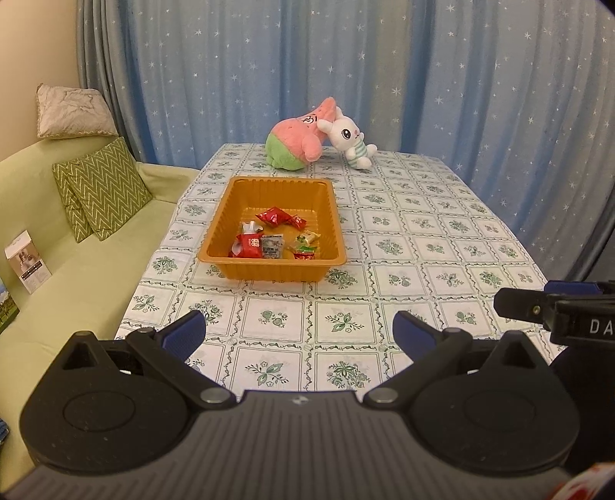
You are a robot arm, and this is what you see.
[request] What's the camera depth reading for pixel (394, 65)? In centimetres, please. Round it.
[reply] 78 cm.
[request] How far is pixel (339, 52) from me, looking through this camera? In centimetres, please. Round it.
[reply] 86 cm.
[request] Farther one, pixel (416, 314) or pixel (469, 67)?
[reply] Pixel (469, 67).
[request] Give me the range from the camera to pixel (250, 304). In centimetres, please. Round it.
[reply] 42 cm.
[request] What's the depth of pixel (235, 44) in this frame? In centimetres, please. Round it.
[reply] 91 cm.
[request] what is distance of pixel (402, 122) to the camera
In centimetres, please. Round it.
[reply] 90 cm.
